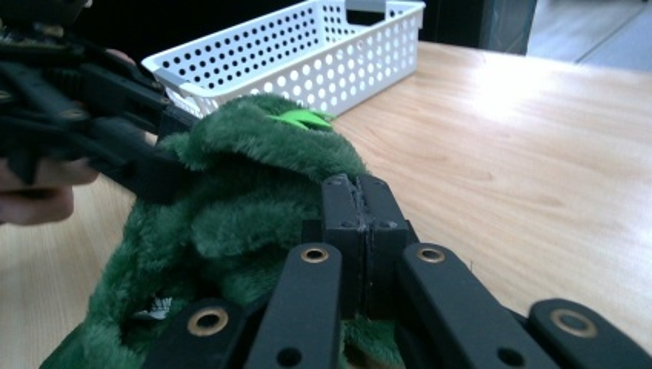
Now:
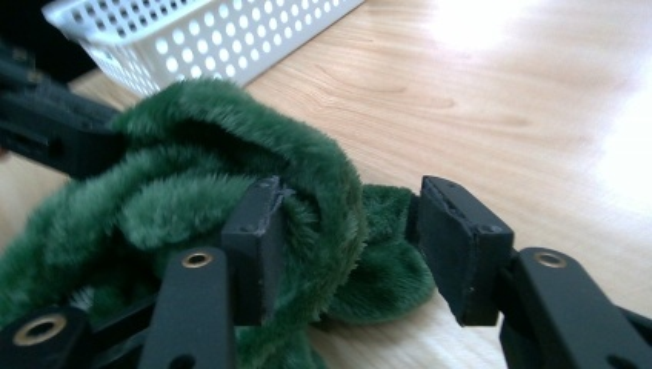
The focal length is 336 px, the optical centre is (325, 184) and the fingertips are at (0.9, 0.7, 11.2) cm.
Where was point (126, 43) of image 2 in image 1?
[212, 96]
